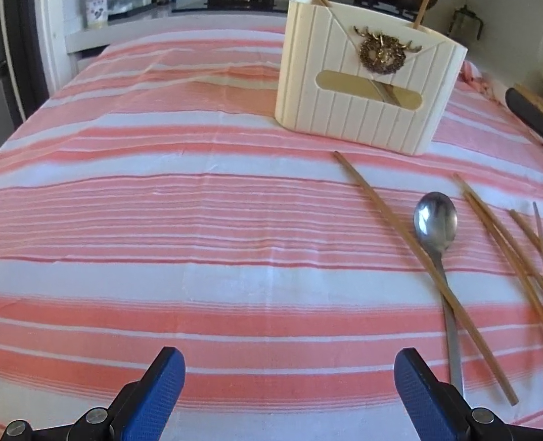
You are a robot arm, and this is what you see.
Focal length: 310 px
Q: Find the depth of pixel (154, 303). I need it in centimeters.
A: 15.0
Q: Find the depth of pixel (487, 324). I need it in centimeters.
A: 15.3
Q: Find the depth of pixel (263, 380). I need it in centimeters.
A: 12.6
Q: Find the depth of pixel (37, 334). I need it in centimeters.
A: 12.7
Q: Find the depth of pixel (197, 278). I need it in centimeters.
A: 16.3
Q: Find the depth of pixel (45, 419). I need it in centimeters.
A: 9.6
